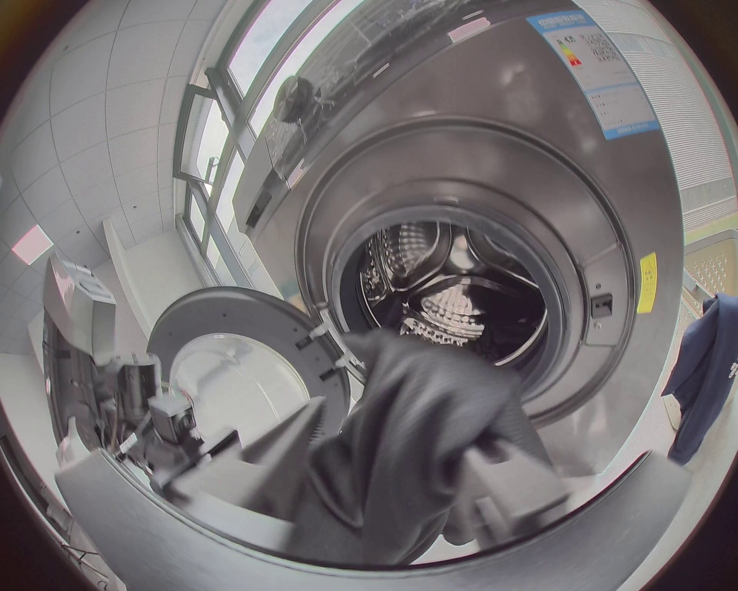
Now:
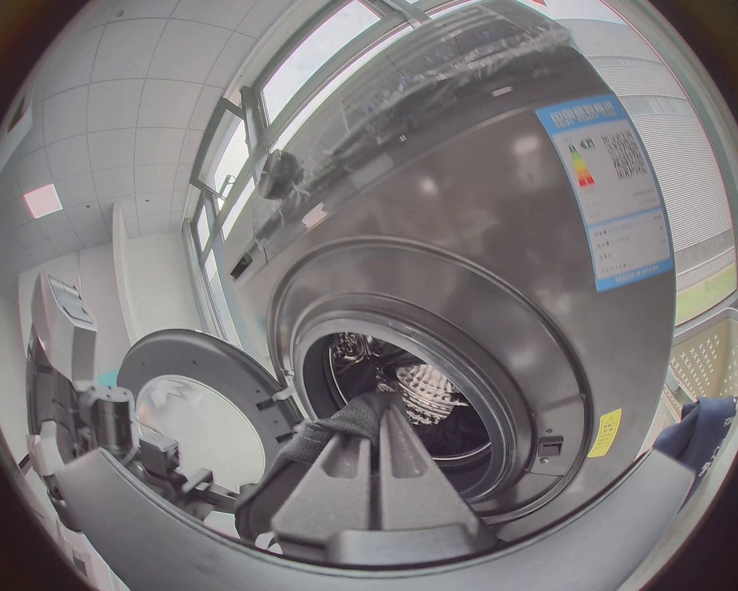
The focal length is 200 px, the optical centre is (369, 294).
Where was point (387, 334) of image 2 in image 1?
[432, 215]
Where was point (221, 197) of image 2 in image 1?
[209, 183]
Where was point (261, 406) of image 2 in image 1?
[300, 346]
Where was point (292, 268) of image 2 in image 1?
[320, 182]
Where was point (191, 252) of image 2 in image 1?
[190, 245]
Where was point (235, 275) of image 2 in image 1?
[251, 223]
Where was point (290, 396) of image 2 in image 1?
[327, 331]
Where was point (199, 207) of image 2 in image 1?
[188, 199]
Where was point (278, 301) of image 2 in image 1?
[306, 226]
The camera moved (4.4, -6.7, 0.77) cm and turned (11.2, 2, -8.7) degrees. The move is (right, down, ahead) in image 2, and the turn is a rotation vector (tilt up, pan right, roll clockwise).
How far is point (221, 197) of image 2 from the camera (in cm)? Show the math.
In image 1: (209, 183)
Lens distortion: too large to triangulate
Depth by eye ≈ 195.7 cm
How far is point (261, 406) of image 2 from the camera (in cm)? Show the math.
In image 1: (300, 346)
Lens distortion: too large to triangulate
Depth by eye ≈ 30.3 cm
